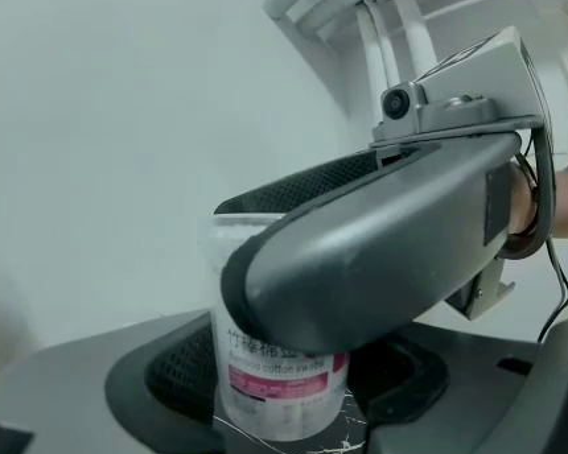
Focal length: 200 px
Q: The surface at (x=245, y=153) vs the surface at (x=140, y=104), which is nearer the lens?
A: The surface at (x=140, y=104)
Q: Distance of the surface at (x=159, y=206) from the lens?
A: 53.8 centimetres
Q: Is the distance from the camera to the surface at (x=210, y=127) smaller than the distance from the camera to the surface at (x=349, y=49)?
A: Yes
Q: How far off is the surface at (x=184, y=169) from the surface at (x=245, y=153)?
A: 23.2 centimetres
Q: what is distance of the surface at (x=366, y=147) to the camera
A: 101.8 centimetres
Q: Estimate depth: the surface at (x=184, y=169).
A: 57.5 centimetres
